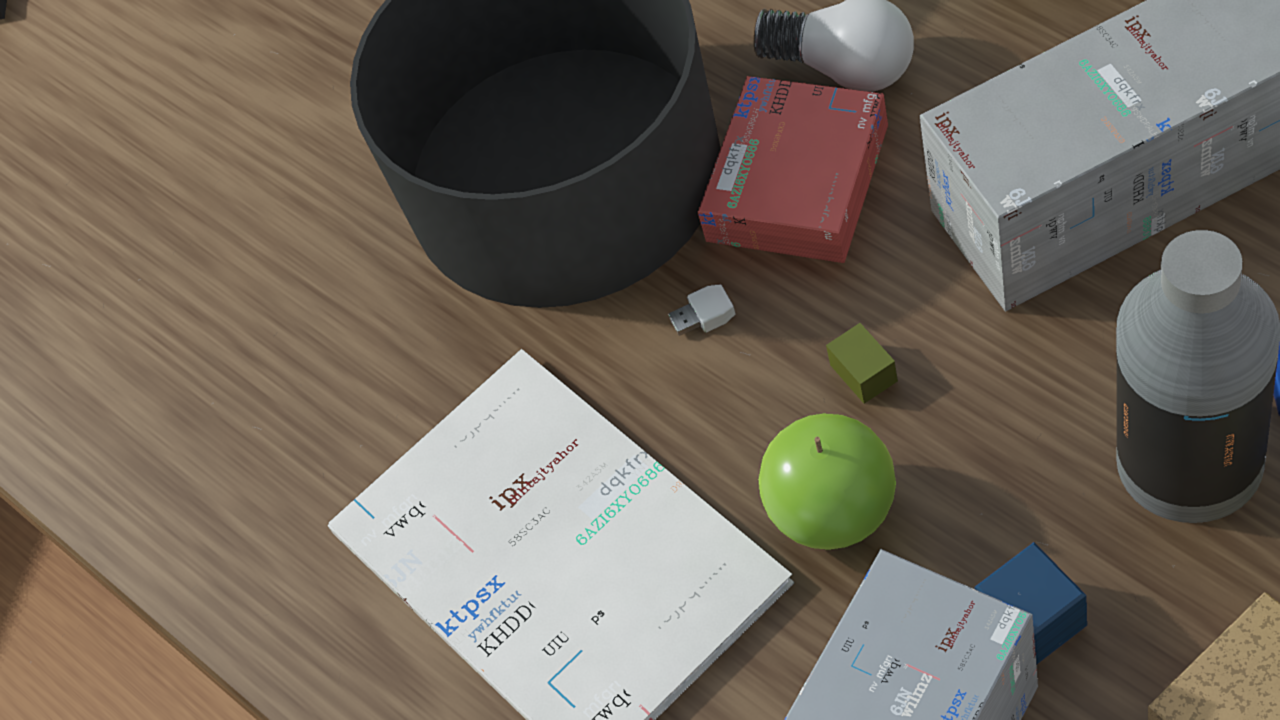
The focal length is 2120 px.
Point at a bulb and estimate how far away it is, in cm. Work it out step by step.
Position in the image: (841, 41)
Opposite edges: (754, 46), (913, 46)
Size in the image = 913 - 754 = 159 px
Actual size ≈ 8.2 cm
Distance = focal length · actual size / size in the image = 2120 · 8.2 / 159 = 109.3 cm
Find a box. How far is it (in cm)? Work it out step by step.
Position in the image: (794, 169)
Opposite edges: (767, 250), (819, 86)
Size in the image = √((819 - 767)² + (250 - 86)²) = 172 px
Actual size ≈ 9.0 cm
Distance = focal length · actual size / size in the image = 2120 · 9.0 / 172 = 110.9 cm
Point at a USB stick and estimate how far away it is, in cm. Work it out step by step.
Position in the image: (703, 310)
Opposite edges: (673, 325), (728, 298)
Size in the image = √((728 - 673)² + (325 - 298)²) = 61 px
Actual size ≈ 2.9 cm
Distance = focal length · actual size / size in the image = 2120 · 2.9 / 61 = 100.8 cm
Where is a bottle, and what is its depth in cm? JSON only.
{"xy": [1195, 382], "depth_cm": 83.6}
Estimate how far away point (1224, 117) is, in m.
0.959
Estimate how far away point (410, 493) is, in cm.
100.1
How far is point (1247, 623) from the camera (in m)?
0.869
